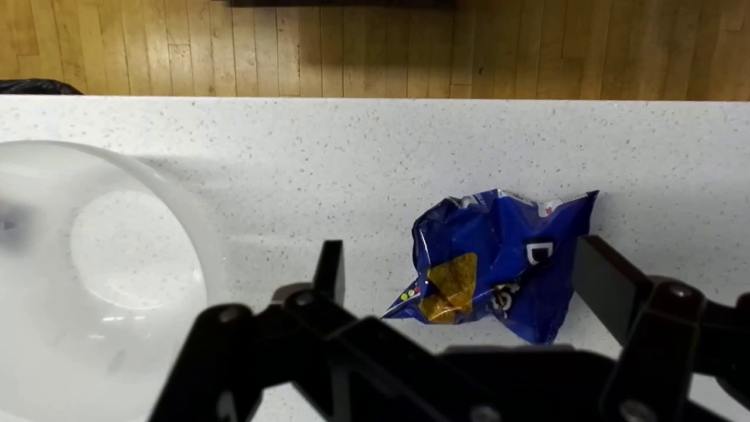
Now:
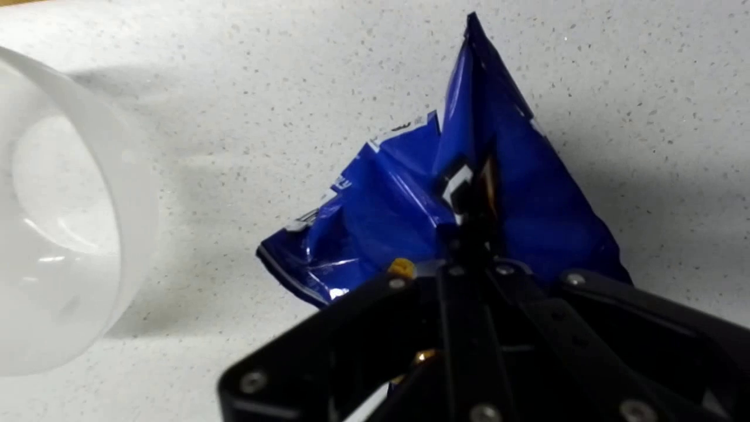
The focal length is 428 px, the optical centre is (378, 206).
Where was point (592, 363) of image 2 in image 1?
on the gripper
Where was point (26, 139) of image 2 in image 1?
[90, 207]
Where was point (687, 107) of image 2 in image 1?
[631, 235]
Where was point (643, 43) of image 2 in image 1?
[604, 187]
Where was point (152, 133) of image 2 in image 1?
[211, 213]
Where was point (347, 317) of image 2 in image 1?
on the gripper
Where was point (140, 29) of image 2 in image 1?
[216, 130]
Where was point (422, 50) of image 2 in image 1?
[446, 173]
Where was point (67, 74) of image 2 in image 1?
[141, 157]
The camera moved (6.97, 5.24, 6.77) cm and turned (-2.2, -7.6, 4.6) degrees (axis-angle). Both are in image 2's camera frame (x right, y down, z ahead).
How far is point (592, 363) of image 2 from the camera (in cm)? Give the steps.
In image 1: it moves with the camera, so can't triangulate
Estimated depth ≈ 8.0 cm
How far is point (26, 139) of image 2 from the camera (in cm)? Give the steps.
In image 1: (90, 207)
Lens distortion: small
Corrected for the turn = (90, 207) rotated by (2.2, 7.6, -4.6) degrees = (166, 210)
Shift in x = 166 − 26 = 140 px
Pixels from centre = 166 − 378 = -212 px
Depth = (focal length × move right − pixels from centre × move ahead) ÷ shift = (428 × 6.97 − (-212) × 6.77) ÷ 140 = (2983.16 − (-1435.24)) ÷ 140 = 4418.4 ÷ 140 = 31.6 cm
